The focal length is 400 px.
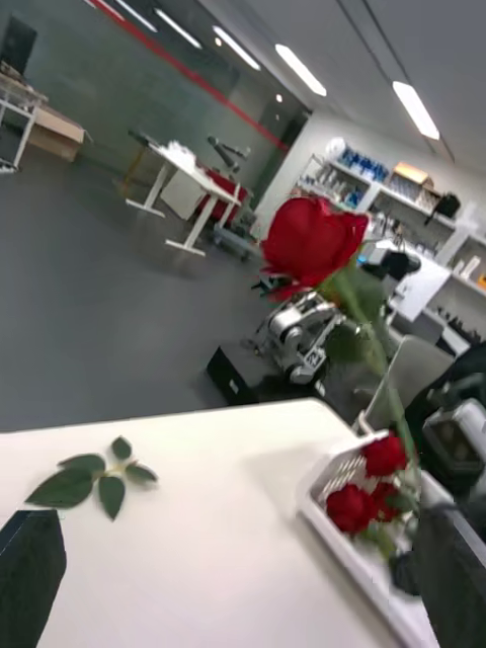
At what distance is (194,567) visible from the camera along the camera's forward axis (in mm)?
466

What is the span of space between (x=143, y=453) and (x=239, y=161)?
20.289ft

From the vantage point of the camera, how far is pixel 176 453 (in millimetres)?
614

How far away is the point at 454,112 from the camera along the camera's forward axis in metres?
4.26

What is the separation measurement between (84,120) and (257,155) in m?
2.57

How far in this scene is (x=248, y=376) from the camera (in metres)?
2.33

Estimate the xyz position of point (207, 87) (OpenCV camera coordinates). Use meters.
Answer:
(-0.458, -3.233, 5.370)

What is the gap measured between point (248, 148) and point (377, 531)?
621.4cm

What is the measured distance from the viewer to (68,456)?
503mm

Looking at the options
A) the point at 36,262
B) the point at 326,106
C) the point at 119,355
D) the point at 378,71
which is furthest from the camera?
the point at 326,106

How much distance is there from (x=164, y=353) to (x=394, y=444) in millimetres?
1894

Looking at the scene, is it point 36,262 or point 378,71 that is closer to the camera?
point 36,262

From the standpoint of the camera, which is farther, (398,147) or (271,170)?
(271,170)

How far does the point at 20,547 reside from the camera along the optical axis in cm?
8.6

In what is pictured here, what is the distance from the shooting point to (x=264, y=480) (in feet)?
2.21

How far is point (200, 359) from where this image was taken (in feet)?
8.59

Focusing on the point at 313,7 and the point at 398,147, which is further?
the point at 398,147

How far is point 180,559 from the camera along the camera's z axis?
1.525 ft

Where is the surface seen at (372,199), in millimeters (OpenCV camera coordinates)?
(1974, -1874, 5950)

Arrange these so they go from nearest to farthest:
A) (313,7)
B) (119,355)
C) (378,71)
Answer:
1. (119,355)
2. (313,7)
3. (378,71)

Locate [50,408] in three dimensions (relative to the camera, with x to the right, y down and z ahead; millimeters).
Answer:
(-773, 342, 1602)

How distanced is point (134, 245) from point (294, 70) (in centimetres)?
366.4

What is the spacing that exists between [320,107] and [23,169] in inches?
173.78
